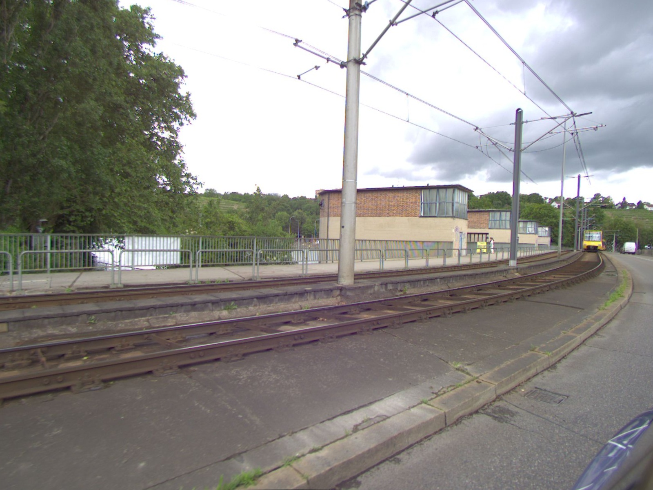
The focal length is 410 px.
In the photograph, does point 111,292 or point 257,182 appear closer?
point 111,292

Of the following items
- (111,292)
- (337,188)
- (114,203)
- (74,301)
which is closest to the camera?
(74,301)

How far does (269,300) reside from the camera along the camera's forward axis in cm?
807

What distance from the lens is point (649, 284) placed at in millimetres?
15617

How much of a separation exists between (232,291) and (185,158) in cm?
2877

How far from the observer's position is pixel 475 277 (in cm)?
1459

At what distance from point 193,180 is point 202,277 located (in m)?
23.4

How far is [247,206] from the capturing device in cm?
1975

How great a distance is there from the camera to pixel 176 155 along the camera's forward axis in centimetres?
3835

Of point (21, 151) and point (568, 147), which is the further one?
point (568, 147)

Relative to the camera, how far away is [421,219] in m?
34.0

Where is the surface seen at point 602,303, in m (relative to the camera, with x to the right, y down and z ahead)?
(6.13, 1.26, 9.55)

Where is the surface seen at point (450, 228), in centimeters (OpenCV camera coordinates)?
(990, -131, 3336)

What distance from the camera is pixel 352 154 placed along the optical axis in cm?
981

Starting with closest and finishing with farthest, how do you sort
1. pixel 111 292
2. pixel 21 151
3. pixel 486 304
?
1. pixel 486 304
2. pixel 111 292
3. pixel 21 151

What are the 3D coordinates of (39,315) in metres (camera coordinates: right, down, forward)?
(-4.10, 0.98, 5.50)

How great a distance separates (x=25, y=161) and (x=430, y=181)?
29.6 metres

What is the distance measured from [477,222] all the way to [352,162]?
2057 inches

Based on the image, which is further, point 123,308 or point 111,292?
point 111,292

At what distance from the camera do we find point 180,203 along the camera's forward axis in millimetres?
32132

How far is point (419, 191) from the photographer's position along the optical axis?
34.1m

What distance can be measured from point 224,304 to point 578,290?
375 inches

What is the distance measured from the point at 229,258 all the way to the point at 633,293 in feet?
44.7
